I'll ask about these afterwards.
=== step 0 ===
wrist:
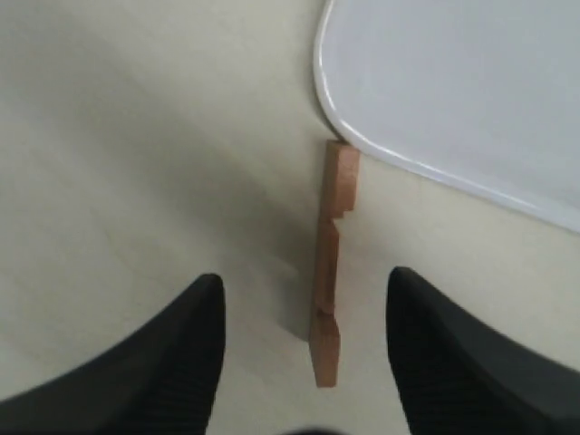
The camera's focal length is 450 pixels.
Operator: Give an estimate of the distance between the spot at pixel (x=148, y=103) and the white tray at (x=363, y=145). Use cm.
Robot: 6.9 centimetres
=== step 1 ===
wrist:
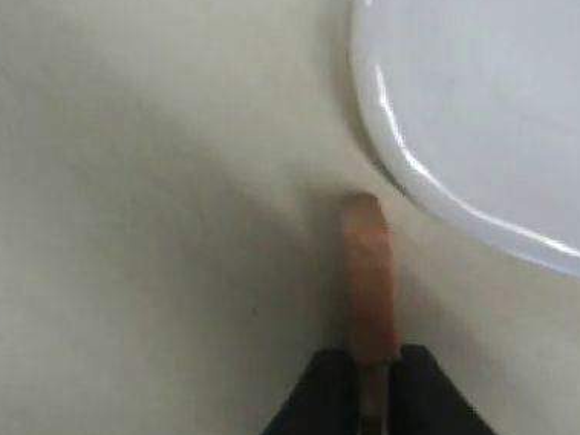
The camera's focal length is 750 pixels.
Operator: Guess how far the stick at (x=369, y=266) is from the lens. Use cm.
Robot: 11.8 centimetres
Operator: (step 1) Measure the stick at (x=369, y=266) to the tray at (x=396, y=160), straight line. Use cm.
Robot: 1.7 centimetres
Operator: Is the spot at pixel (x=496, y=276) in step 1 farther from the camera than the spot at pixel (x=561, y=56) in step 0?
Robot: nope
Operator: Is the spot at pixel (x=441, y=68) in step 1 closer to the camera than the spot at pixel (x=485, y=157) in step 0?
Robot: yep
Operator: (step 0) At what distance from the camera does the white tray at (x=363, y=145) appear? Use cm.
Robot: 14.2 centimetres
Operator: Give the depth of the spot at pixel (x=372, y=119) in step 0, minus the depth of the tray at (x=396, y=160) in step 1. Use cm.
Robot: 3.0 centimetres
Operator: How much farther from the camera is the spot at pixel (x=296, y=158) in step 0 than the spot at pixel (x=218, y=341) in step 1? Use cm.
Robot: 2.4 centimetres
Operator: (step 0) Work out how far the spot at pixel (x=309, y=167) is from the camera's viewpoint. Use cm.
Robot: 14.7 centimetres
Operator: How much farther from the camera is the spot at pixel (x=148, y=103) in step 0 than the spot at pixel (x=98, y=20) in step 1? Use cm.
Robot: 2.7 centimetres
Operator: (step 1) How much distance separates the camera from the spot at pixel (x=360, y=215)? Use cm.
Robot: 11.7 centimetres
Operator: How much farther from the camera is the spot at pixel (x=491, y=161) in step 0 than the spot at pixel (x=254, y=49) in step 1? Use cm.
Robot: 3.6 centimetres
